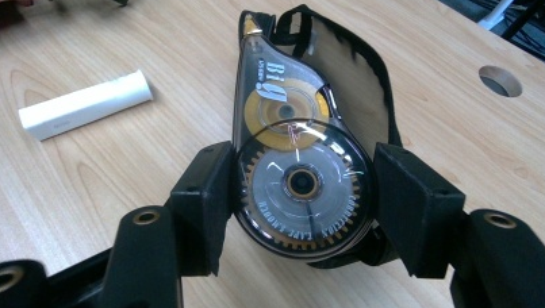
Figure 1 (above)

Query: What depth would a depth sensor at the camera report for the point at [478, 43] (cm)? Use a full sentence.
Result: The range from the camera to the point at [478, 43] is 36.6 centimetres.
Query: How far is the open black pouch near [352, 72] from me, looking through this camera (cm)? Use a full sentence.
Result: Judging by eye, the open black pouch near [352, 72] is 23.3 centimetres from the camera.
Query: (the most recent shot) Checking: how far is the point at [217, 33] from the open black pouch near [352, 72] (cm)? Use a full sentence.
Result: The open black pouch near [352, 72] lies at a distance from the point at [217, 33] of about 15.7 centimetres.
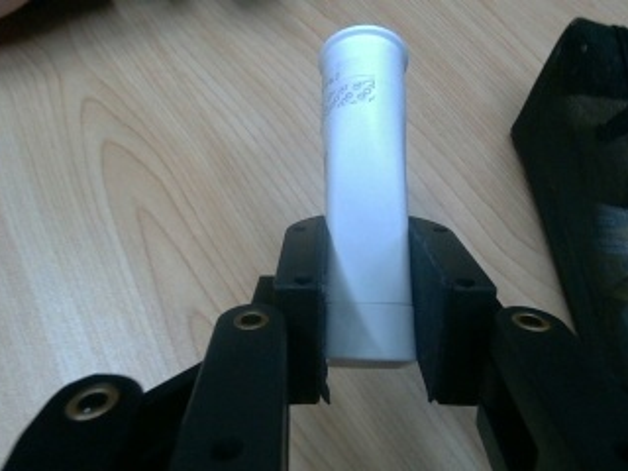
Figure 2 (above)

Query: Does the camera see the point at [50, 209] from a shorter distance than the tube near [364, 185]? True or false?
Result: False.
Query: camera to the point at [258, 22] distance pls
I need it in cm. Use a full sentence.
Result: From where the picture was taken, the point at [258, 22] is about 22.8 centimetres away.
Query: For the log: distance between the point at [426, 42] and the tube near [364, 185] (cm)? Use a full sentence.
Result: The point at [426, 42] and the tube near [364, 185] sit about 16.2 centimetres from each other.
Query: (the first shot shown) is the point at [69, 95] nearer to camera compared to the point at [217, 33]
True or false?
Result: True.
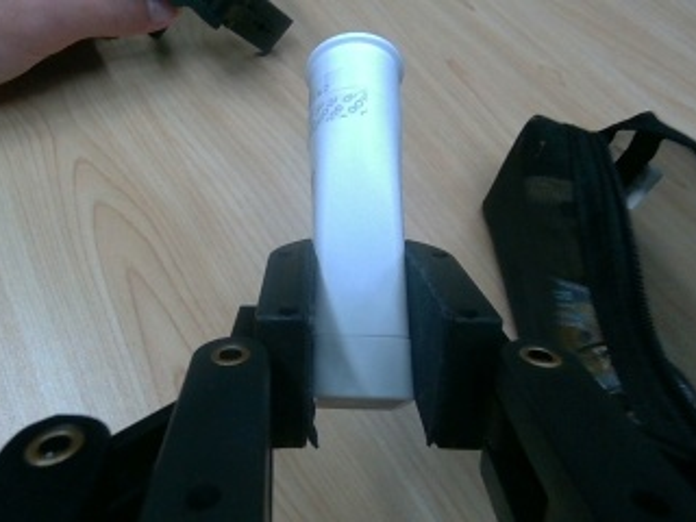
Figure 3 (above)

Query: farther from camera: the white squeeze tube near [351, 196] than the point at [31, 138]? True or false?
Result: False.
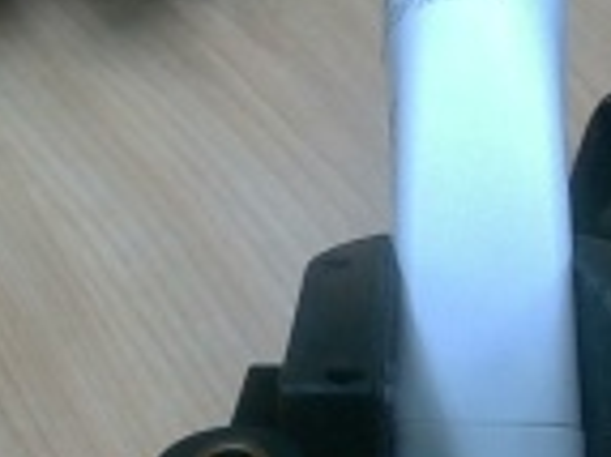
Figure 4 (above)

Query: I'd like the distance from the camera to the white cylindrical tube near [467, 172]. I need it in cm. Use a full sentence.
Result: The distance from the camera to the white cylindrical tube near [467, 172] is 10.1 centimetres.
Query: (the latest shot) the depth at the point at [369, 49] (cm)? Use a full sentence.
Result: The point at [369, 49] sits 30.8 centimetres from the camera.
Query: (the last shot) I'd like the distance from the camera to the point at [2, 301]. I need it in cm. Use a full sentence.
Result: Relative to the camera, the point at [2, 301] sits at a depth of 24.5 centimetres.
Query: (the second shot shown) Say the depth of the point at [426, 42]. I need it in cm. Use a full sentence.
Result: The point at [426, 42] has a depth from the camera of 22.8 centimetres.
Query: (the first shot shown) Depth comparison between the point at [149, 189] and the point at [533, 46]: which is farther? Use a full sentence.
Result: Checking the point at [149, 189] against the point at [533, 46], the farther from the camera turns out to be the point at [533, 46].
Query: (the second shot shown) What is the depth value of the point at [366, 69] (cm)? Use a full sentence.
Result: The camera sees the point at [366, 69] at a depth of 11.6 centimetres.
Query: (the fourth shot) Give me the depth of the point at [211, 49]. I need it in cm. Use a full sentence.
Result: Judging by eye, the point at [211, 49] is 30.4 centimetres from the camera.
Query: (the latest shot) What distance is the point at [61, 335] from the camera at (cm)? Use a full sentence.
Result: In camera coordinates, the point at [61, 335] has a depth of 24.0 centimetres.
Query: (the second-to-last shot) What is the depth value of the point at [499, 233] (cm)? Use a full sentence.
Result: The camera is separated from the point at [499, 233] by 22.1 centimetres.
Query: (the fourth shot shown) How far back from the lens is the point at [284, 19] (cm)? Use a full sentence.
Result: The point at [284, 19] lies at roughly 31.5 centimetres from the camera.
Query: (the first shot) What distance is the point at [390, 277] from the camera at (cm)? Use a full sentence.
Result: The distance between the lens and the point at [390, 277] is 20.3 centimetres.
